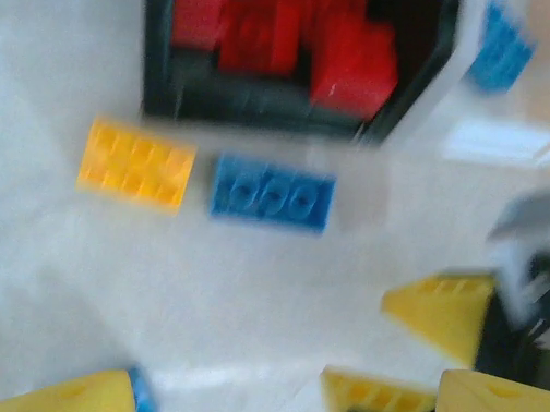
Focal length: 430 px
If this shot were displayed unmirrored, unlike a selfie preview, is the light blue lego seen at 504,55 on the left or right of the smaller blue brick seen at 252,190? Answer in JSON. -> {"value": "right"}
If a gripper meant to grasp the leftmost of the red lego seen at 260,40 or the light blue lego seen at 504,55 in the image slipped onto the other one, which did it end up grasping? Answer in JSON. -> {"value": "the light blue lego"}
